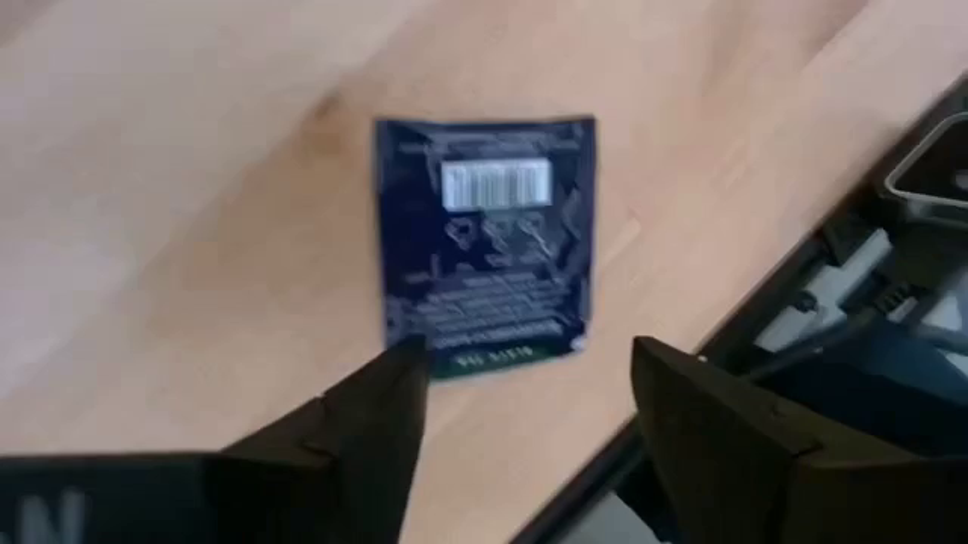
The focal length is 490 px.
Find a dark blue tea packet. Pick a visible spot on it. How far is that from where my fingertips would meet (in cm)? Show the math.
Where the fingertips would meet: pixel (533, 362), depth: about 11.0 cm
Dark blue tea packet: pixel (484, 241), depth: about 13.9 cm
Forward = object depth - fingertip depth = 13.9 - 11.0 = 2.9 cm
Right of the fingertips: about -1.1 cm
Down from the fingertips: about -2.9 cm
Total distance = sqrt(forward^2 + right^2 + down^2) = sqrt(2.9^2 + (-1.1)^2 + (-2.9)^2) = 4.2 cm
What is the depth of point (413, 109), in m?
0.126
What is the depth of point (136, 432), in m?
0.126
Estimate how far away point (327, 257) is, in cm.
13.0
